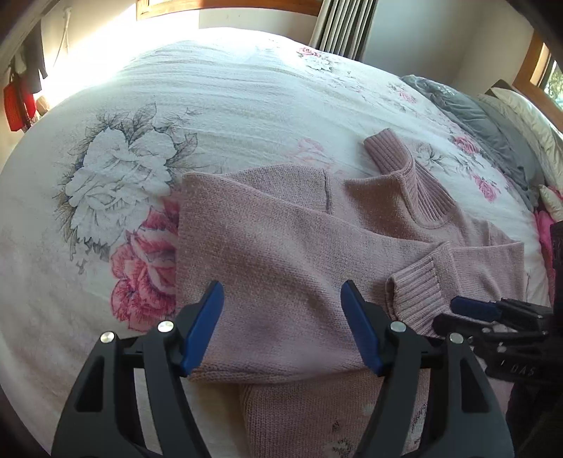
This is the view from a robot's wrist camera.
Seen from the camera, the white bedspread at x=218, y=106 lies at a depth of 24 cm.
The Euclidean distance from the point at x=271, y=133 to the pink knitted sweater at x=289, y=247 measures 15 cm.
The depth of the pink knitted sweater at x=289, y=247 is 15 cm.
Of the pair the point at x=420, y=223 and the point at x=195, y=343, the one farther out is the point at x=420, y=223.
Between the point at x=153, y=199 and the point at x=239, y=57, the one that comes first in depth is the point at x=153, y=199.
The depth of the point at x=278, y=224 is 16 cm.
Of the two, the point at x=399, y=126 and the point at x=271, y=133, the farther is the point at x=399, y=126.
